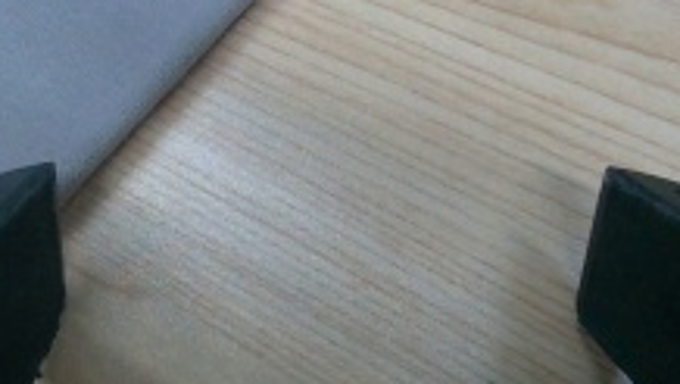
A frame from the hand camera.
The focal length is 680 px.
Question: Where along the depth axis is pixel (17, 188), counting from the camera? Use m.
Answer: 0.078 m or so.

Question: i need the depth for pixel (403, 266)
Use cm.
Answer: Estimated at 10.7 cm.

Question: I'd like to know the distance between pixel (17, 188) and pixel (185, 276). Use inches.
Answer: I get 1.3 in.

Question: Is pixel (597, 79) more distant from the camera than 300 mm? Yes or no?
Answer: no

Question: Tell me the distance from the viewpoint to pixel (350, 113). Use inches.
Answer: About 4.7 in from the camera.

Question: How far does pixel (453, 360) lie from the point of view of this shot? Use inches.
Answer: The depth is 4.0 in.

